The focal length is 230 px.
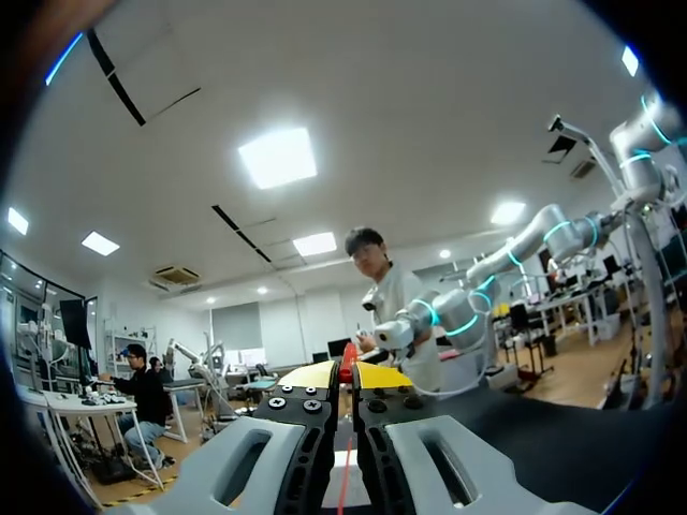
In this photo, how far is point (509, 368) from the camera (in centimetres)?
185.0

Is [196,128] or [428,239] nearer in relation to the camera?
[196,128]

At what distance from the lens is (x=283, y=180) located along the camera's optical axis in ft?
6.565

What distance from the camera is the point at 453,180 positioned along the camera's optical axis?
256.6 centimetres

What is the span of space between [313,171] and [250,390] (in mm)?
2316

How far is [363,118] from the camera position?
156.5 cm

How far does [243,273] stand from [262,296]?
1.320m

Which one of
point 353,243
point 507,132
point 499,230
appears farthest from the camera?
point 499,230

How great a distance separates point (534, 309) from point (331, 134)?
4.639 meters

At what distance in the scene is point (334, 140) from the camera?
1.732 metres

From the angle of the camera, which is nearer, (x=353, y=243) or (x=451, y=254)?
(x=353, y=243)

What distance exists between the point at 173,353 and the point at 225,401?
2.806 ft

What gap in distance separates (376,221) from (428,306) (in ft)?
8.741

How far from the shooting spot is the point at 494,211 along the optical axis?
3593mm

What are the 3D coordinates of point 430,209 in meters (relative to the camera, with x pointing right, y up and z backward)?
(1.225, 0.829, -3.166)

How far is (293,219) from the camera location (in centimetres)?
272.6

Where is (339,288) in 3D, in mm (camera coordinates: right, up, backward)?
(-208, -530, -5275)

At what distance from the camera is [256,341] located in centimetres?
512.4

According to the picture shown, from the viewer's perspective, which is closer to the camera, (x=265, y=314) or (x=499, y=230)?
(x=499, y=230)

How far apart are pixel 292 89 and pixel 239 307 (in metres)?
5.373

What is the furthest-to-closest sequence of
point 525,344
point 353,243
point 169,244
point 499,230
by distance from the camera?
point 499,230 > point 525,344 > point 169,244 > point 353,243

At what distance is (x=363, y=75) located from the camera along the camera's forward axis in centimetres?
117.7

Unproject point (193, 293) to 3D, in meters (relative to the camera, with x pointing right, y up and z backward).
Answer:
(-3.254, -0.591, -3.955)
